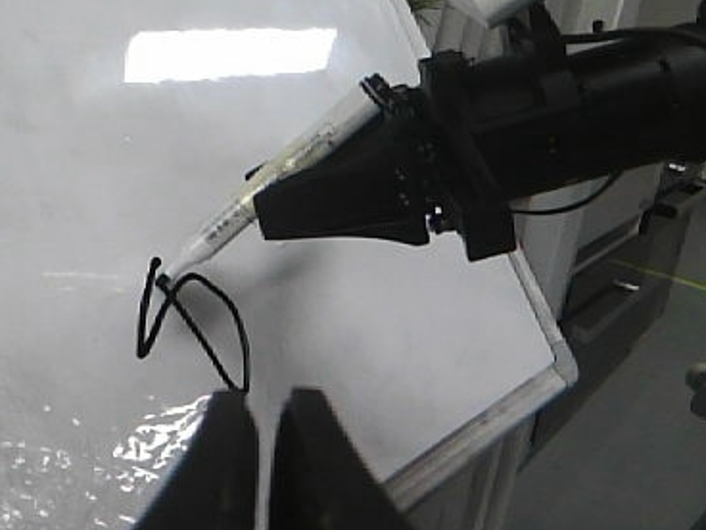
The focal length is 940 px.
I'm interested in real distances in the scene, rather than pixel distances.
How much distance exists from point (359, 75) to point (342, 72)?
0.020 meters

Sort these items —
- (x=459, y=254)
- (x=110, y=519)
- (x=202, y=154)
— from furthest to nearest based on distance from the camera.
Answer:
(x=459, y=254), (x=202, y=154), (x=110, y=519)

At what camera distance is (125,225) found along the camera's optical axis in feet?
1.400

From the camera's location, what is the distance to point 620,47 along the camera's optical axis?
40.5 centimetres

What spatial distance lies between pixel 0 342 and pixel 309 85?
0.965ft

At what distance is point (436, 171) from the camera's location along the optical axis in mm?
394

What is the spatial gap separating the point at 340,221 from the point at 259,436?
0.312 meters

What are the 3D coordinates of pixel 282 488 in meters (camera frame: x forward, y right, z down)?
(0.095, -0.007, 0.022)

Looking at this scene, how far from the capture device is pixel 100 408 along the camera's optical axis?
1.258 feet

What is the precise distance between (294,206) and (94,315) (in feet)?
0.317

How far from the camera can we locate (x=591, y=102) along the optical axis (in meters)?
0.396

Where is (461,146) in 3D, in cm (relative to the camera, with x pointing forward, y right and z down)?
(37.9, 4.3, -4.7)

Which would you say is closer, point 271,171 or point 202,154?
point 271,171

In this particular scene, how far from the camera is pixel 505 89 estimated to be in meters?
0.398

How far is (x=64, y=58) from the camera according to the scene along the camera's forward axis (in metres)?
0.429

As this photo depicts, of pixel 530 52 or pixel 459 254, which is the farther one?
pixel 459 254

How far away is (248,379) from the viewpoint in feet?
1.501

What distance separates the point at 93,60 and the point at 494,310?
351 mm

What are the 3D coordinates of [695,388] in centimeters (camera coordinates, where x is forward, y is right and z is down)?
(158.5, 53.9, 19.2)

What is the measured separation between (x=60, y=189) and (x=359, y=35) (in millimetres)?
319

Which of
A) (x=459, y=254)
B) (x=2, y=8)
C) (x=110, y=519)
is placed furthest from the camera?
(x=459, y=254)

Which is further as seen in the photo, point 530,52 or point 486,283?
point 486,283

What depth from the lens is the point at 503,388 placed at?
2.142 feet
